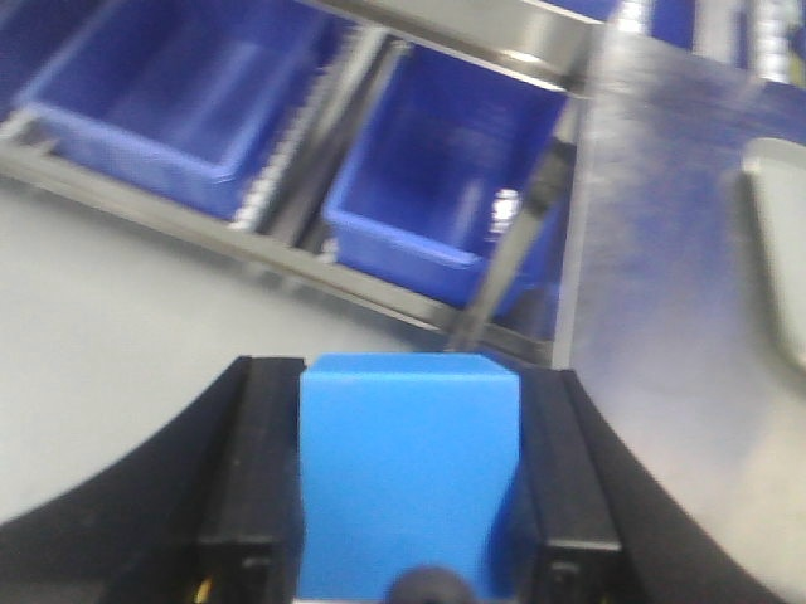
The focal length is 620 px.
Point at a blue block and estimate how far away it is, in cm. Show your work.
Location: (409, 434)
Edges: (302, 475), (512, 478)
Size in the image = √((512 - 302)² + (478 - 475)²) = 210 px
Physical size ≈ 3.3 cm
Depth = focal length · physical size / size in the image = 620 · 3.3 / 210 = 9.7 cm
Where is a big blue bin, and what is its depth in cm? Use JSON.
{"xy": [169, 97], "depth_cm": 112.1}
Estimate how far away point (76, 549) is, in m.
0.063
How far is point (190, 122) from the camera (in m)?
1.110
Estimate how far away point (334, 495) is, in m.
0.098
